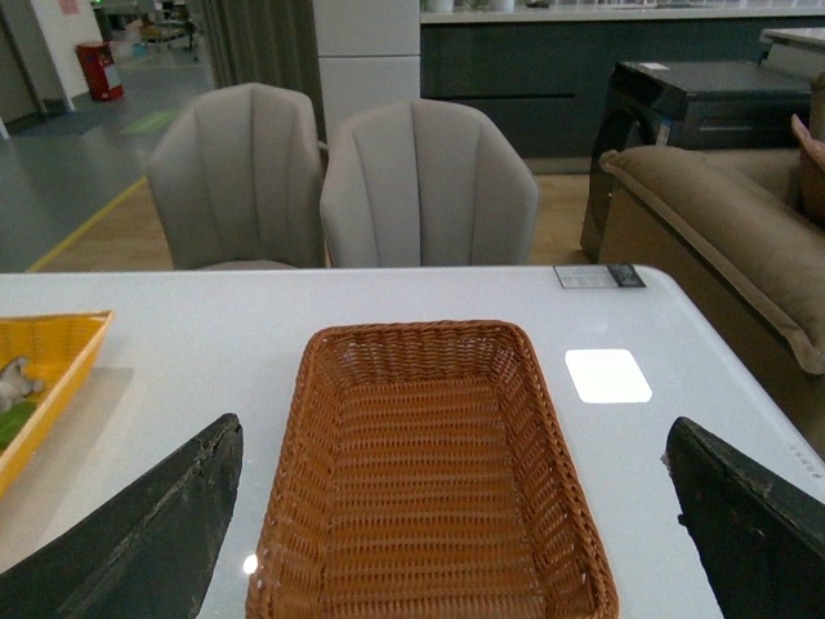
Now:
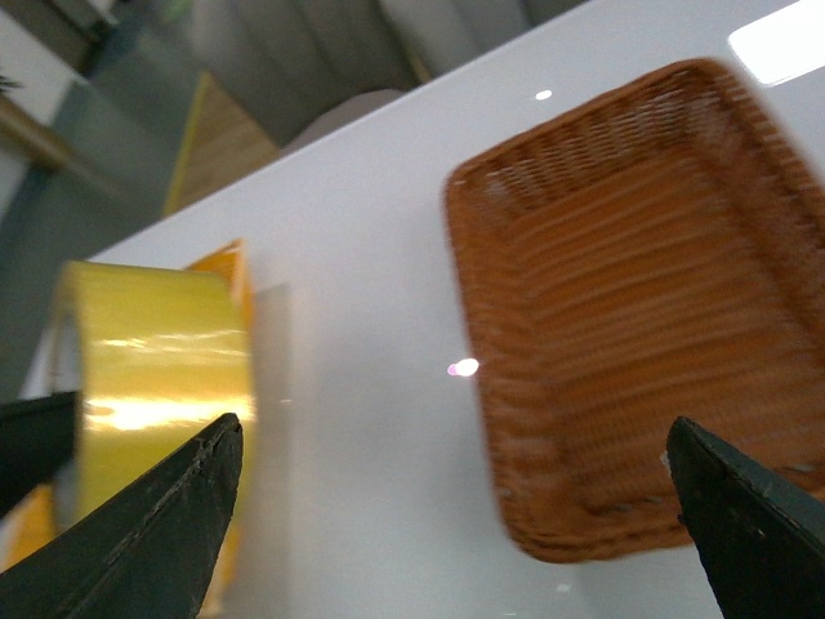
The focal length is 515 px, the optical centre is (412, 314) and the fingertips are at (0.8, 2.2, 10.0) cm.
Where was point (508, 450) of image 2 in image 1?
[277, 553]
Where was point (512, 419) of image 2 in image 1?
[290, 530]
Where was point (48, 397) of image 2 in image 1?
out of view
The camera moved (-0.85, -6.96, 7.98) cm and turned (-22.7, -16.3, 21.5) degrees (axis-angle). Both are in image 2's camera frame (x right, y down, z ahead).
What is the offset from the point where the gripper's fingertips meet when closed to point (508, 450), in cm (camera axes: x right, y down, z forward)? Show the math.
Match in image 1: (277, 553)
Lens distortion: small
With the camera's turn undone = (277, 553) rotated by (22.7, 16.3, -21.5) degrees = (481, 338)
Disparity in y = 338 − 450 = -112 px
Pixels from centre = 338 − 314 = 24 px
Depth = (focal length × move down − pixels from centre × move ahead) / disparity = (515 × (-6.96) − 24 × 7.98) / (-112) = (-3584.4 − 191.52) / (-112) = -3775.92 / (-112) = 33.7 cm
Right of the camera = (x − centre x) × depth / focal length = (508 − 412) × 33.7 / 515 = 6.3 cm
Down from the camera = (y − centre y) × depth / focal length = (450 − 314) × 33.7 / 515 = 8.9 cm
From the fingertips = (right, down, depth) − fingertips = (6.3, 8.9, 33.7) − (0.8, 2.2, 10.0) = (5.5, 6.7, 23.7) cm
Would the fingertips close on that exact spot? no
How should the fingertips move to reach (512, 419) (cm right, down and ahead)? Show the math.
Match in image 1: (290, 530)
Lens distortion: small
With the camera's turn undone = (290, 530) rotated by (22.7, 16.3, -21.5) degrees = (484, 317)
Disparity in y = 317 − 419 = -102 px
Pixels from centre = 317 − 314 = 3 px
Depth = (focal length × move down − pixels from centre × move ahead) / disparity = (515 × (-6.96) − 3 × 7.98) / (-102) = (-3584.4 − 23.94) / (-102) = -3608.34 / (-102) = 35.4 cm
Right of the camera = (x − centre x) × depth / focal length = (512 − 412) × 35.4 / 515 = 6.9 cm
Down from the camera = (y − centre y) × depth / focal length = (419 − 314) × 35.4 / 515 = 7.2 cm
From the fingertips = (right, down, depth) − fingertips = (6.9, 7.2, 35.4) − (0.8, 2.2, 10.0) = (6.1, 5.0, 25.4) cm
Would the fingertips close on that exact spot? no
